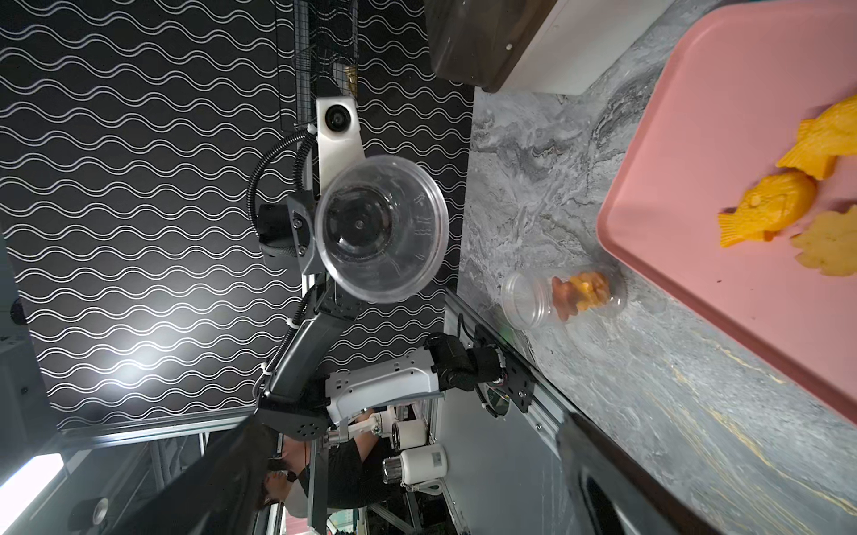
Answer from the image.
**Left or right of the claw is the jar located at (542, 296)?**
Right.

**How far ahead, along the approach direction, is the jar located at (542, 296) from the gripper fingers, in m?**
About 0.208 metres.

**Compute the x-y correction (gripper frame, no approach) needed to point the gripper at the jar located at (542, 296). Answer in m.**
Right by 0.133 metres / down by 0.084 metres.

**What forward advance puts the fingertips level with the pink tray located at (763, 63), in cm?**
About 21.3 centimetres.

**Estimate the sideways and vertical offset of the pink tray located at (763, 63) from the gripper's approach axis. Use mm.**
Right by 270 millimetres / up by 113 millimetres.

